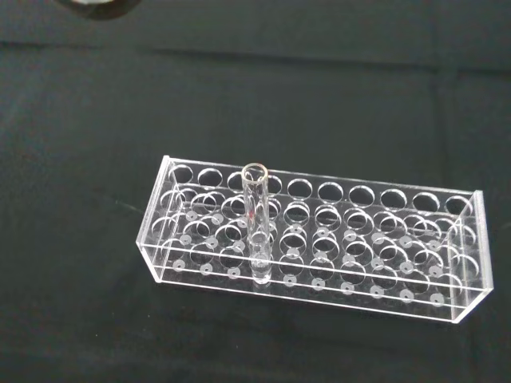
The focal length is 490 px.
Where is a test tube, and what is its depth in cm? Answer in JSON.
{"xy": [254, 173], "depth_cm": 30.1}
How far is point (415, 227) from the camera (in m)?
0.400
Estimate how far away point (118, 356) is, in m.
0.381
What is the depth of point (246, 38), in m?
0.582
